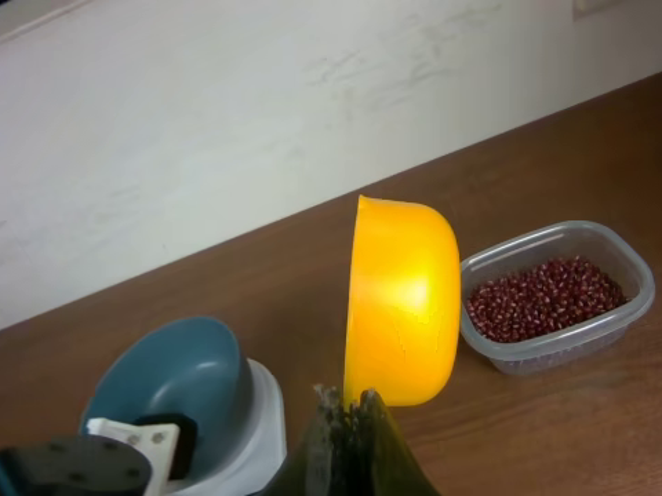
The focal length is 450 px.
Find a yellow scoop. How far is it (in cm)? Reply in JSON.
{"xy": [404, 296], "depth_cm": 10.8}
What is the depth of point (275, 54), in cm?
56.7
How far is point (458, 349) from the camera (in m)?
0.46
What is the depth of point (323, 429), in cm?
7.3
